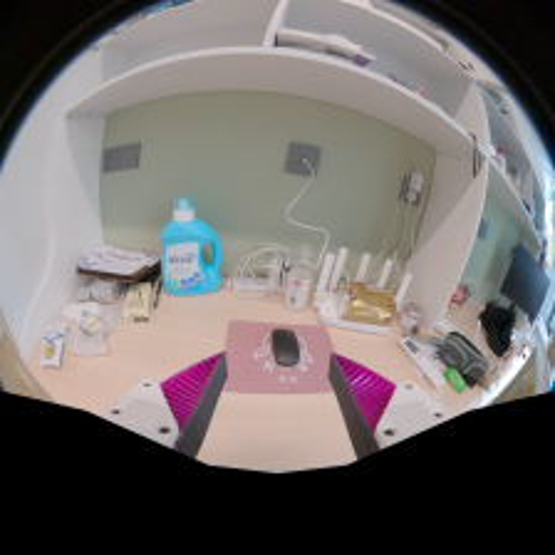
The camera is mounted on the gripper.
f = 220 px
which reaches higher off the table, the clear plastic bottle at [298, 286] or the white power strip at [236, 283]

The clear plastic bottle.

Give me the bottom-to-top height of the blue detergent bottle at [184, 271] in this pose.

25.8 centimeters.

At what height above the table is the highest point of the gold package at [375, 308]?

11.5 centimeters.

